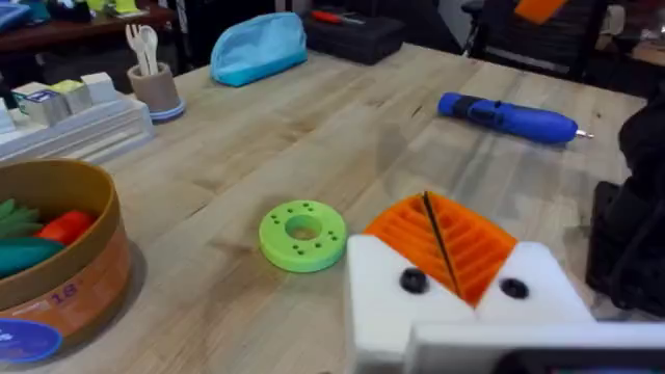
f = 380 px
the depth at the bucket at (63, 295)?
Answer:
9.9 in
Would the blue screwdriver go between two walls 0.7 in apart?
Answer:
no
Can you estimate how long the blue screwdriver is?
Answer:
9.8 in
